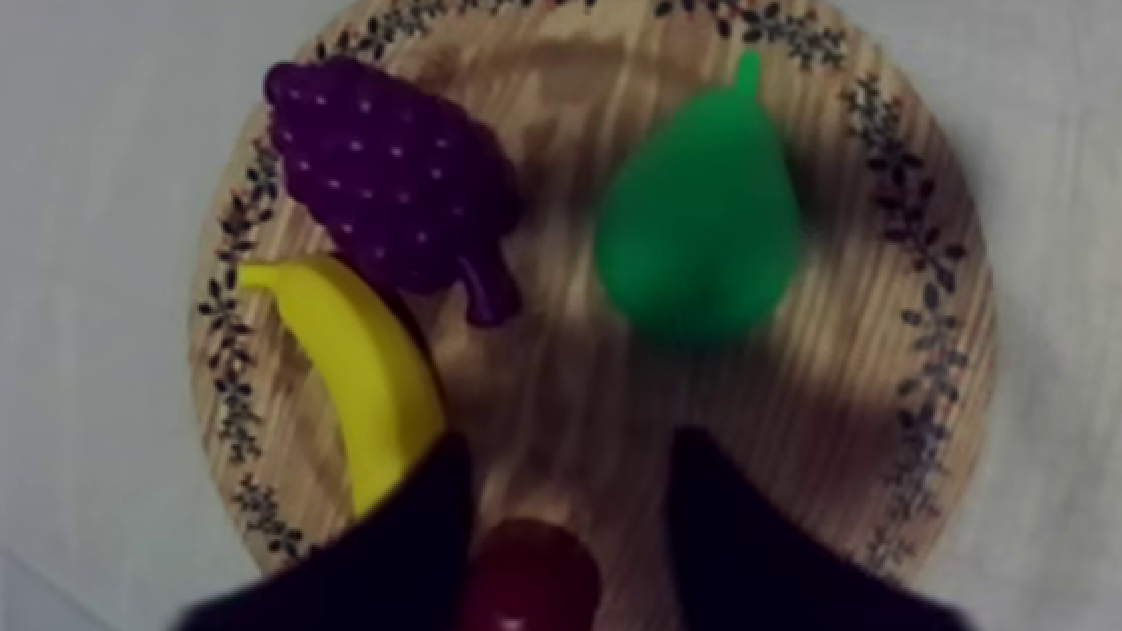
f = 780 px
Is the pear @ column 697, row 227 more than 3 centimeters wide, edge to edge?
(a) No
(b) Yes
b
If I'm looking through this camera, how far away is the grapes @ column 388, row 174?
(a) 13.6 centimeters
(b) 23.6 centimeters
b
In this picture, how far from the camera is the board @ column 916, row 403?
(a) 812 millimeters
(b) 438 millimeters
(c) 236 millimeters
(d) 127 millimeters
c
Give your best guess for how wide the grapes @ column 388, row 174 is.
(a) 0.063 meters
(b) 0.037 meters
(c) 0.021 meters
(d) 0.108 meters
a
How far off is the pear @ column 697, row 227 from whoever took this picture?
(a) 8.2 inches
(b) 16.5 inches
a
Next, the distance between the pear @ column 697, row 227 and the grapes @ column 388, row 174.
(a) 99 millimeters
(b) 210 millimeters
a
